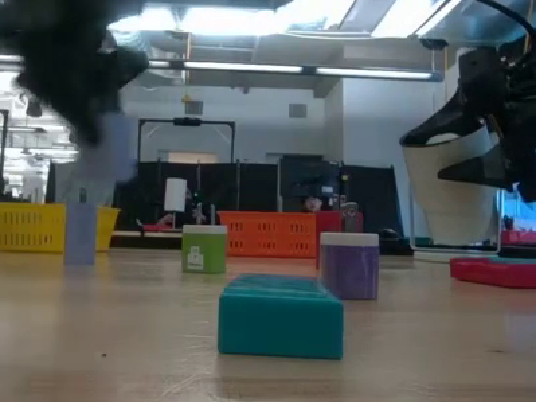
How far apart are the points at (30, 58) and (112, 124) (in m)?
0.083
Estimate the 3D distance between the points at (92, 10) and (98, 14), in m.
0.011
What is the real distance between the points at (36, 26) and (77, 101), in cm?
6.6
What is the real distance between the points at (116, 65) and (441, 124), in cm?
33.8
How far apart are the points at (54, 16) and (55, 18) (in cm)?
0.2
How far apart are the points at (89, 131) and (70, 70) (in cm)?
4.9
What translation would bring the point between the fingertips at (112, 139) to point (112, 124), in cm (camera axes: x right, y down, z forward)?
-0.4, -1.5, 1.4
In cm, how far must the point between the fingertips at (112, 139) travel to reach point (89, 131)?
2.2
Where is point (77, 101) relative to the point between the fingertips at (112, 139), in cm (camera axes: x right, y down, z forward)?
-2.3, -2.8, -2.1
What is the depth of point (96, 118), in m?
0.354
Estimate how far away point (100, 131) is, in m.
0.357
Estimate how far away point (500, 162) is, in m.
0.498
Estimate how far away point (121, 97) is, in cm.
39.6
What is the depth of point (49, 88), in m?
0.356
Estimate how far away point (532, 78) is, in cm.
46.0
